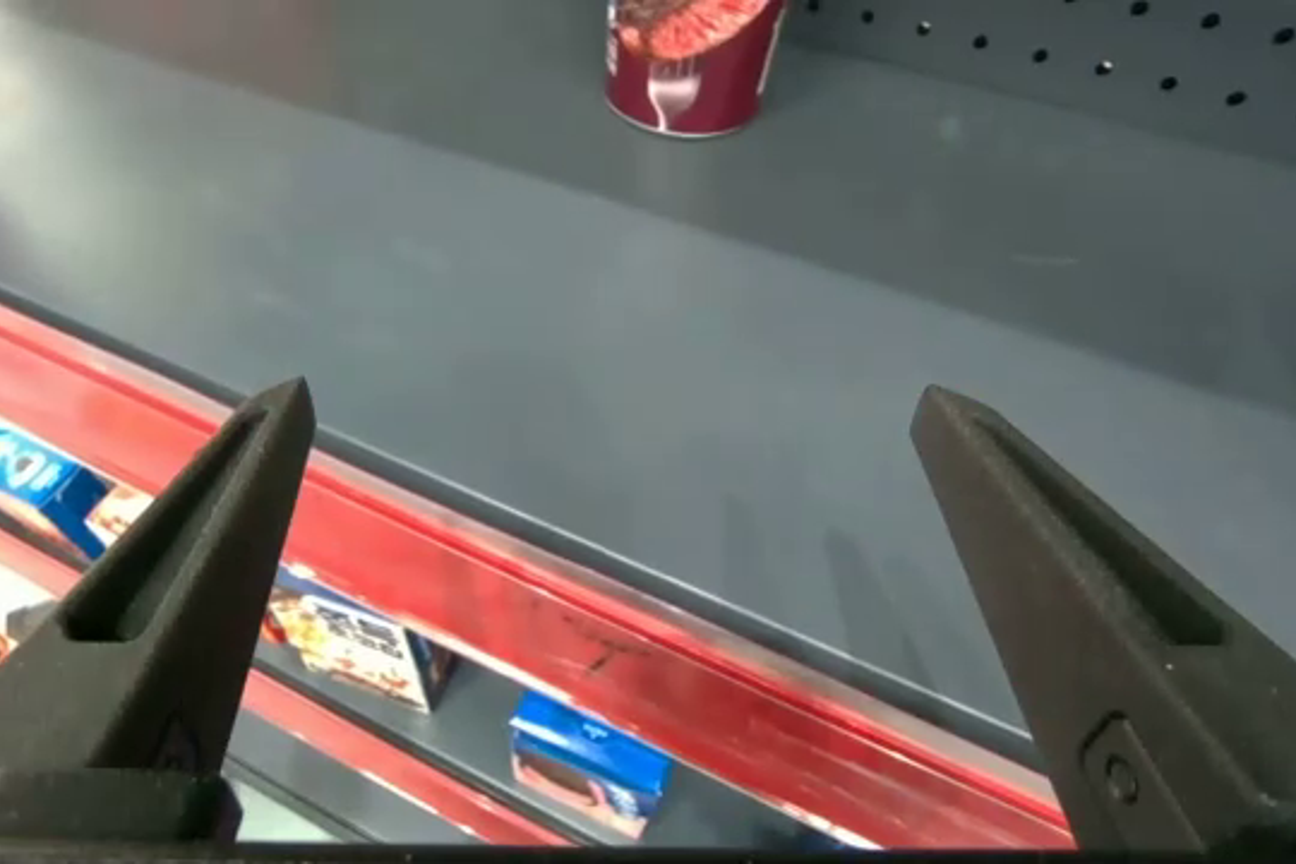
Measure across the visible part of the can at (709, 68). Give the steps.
Physical span: about 6.8 cm
Endpoints: (608, 68), (769, 68)
Apparent span = 769 - 608 = 161 px
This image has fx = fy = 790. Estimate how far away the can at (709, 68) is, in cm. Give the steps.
Depth = focal length * physical span / apparent span = 790 * 6.8 / 161 = 33.4 cm
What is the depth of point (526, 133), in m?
0.34
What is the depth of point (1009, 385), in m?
0.27
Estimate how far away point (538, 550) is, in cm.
23.1
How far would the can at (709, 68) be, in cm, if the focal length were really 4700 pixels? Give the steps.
Depth = focal length * physical span / apparent span = 4700 * 6.8 / 161 = 198.5 cm
